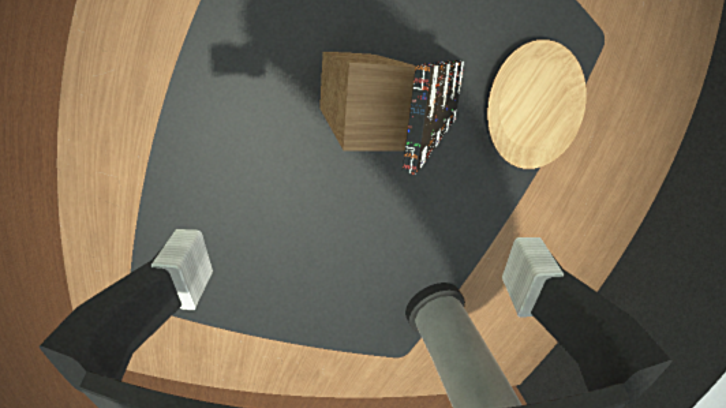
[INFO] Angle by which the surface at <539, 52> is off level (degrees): 28°
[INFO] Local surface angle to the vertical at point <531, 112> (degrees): 90°
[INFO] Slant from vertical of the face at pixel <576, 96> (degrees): 61°
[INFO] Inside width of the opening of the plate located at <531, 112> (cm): 16 centimeters
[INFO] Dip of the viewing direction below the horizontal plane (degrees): 59°
